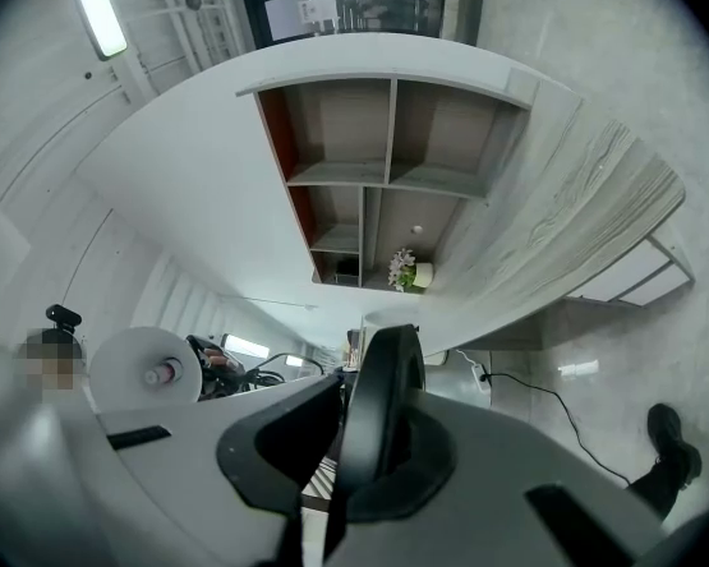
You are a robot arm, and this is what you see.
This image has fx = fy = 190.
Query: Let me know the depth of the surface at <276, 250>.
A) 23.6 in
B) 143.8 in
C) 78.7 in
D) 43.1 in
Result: D)
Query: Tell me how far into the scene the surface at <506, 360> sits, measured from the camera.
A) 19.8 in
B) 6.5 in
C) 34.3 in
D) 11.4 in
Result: C)
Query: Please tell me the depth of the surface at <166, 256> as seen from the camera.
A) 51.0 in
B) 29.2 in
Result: A)
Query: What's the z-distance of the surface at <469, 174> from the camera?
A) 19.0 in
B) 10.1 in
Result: A)
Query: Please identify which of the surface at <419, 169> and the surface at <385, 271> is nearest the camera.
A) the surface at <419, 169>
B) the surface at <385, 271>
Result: A)
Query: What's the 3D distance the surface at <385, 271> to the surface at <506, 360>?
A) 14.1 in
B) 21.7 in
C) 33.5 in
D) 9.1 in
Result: C)
